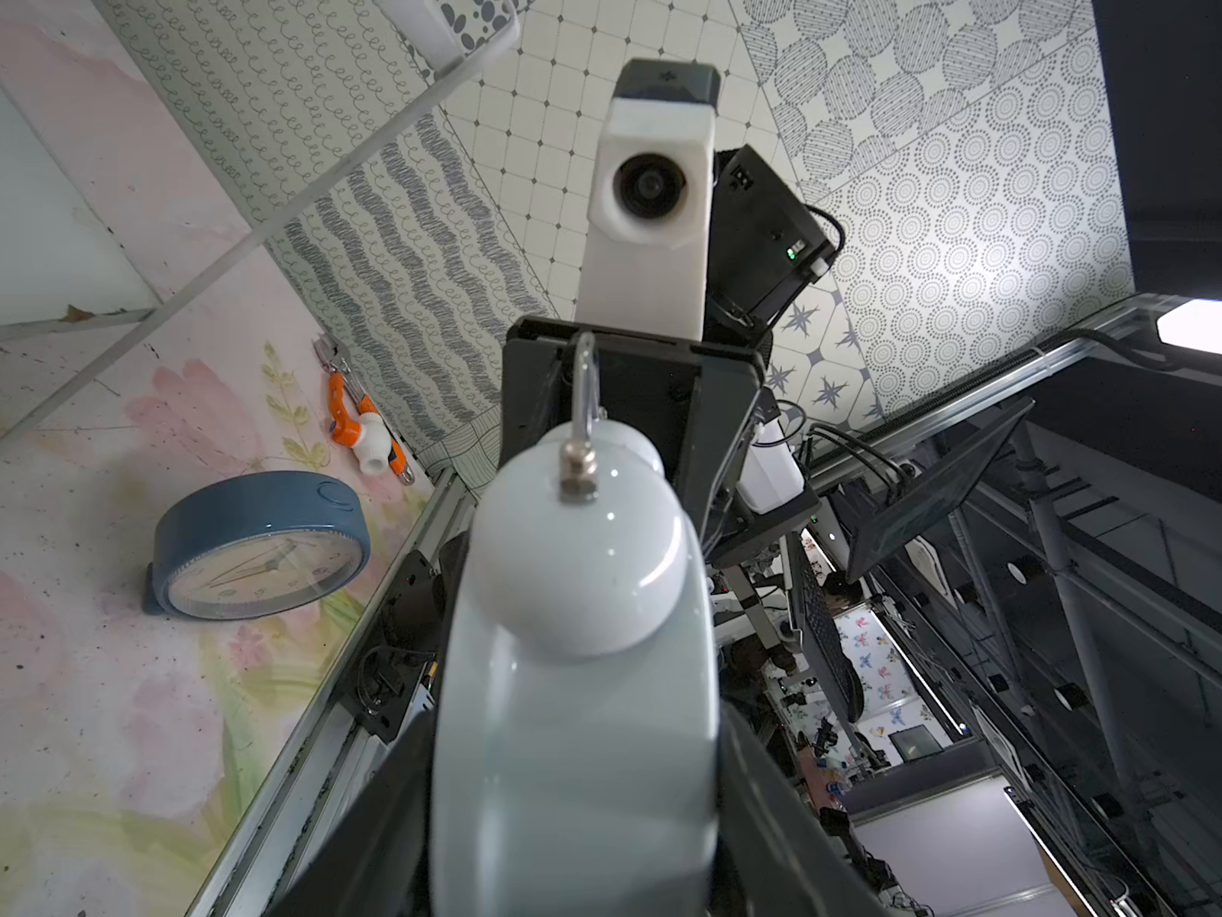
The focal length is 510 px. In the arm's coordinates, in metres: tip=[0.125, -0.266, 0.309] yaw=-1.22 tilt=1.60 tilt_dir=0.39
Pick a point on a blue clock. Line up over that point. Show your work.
Blue clock: at (263, 539)
Where the gripper would land: below the image
Offset right in the image ≈ -0.028 m
Offset up in the image ≈ 0.197 m
Image right, in the arm's axes = (cos(yaw), sin(yaw)) = (cos(-1.22), sin(-1.22)) = (0.344, -0.939)
Image up, in the arm's axes = (-sin(yaw), cos(yaw)) = (0.939, 0.344)
Move = offset right · image right + offset up · image up = -0.028 · (0.344, -0.939) + 0.197 · (0.939, 0.344) = (0.175, 0.094) m
Goal = tip + move = (0.125, -0.266) + (0.175, 0.094) = (0.300, -0.172) m
Length of the move = √(0.175² + 0.094²) = 0.199 m
Lined up already (within 0.02 m)? 0.199 ≥ 0.02, so no
